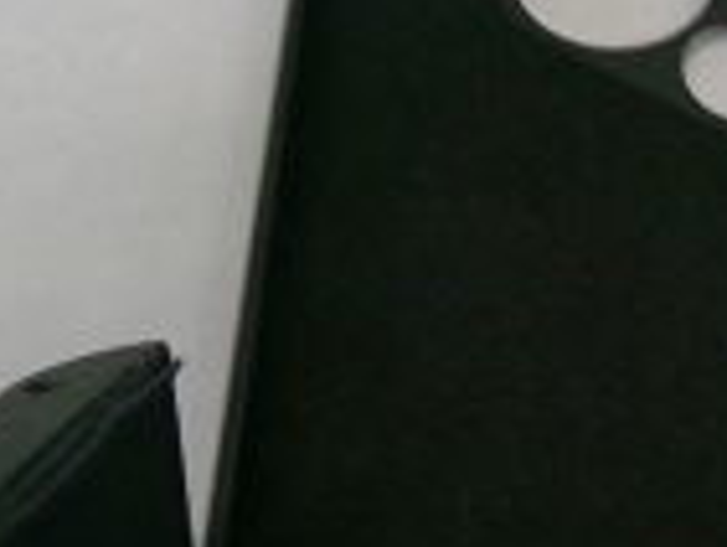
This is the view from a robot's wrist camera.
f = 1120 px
- the case at (590,420) ↔ point (358,492) distance: 2.7 centimeters
- dist point (435,183) to point (332,420): 3.4 centimeters
- the case at (590,420) observed depth: 12.6 centimeters
- point (250,54) depth (from camera): 16.1 centimeters
- 3D distance between point (213,188) and point (554,162): 4.4 centimeters
- point (332,420) depth (from camera): 13.0 centimeters
- more distant: point (409,110) or point (358,492): Point (409,110)
